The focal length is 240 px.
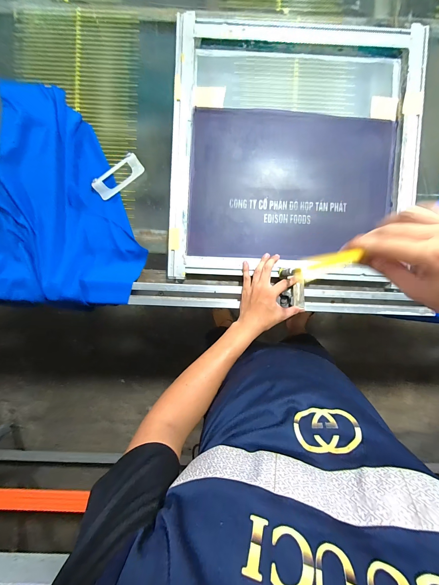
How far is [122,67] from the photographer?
553 millimetres

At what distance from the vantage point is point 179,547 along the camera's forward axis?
6.89 inches

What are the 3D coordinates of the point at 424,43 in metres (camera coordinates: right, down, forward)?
(0.450, -0.548, 0.520)

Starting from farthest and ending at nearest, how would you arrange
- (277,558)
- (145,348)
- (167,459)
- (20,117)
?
(145,348), (20,117), (167,459), (277,558)

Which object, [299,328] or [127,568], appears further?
[299,328]

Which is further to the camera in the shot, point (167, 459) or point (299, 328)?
point (299, 328)

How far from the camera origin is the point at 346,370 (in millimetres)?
1268

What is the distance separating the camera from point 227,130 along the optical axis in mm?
552

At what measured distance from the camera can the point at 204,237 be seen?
0.56 metres

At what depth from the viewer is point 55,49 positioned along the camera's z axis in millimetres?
540

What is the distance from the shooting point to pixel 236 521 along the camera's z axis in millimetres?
188

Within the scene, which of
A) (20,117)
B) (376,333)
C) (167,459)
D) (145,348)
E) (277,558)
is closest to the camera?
(277,558)

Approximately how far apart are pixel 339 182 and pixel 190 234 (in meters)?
0.37

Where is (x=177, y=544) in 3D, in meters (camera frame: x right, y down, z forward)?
(-0.030, 0.185, 0.177)

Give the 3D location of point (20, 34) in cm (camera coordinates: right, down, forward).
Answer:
(-44.5, -57.8, 53.8)

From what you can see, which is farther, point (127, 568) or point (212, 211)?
point (212, 211)

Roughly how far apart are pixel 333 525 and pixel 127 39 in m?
0.89

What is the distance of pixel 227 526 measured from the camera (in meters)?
0.19

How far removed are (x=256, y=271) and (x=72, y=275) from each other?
0.41 m

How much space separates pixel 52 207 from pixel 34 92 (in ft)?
0.83

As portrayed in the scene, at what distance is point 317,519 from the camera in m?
0.19

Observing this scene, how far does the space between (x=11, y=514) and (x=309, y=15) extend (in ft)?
7.82

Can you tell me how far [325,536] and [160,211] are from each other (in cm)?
58.0
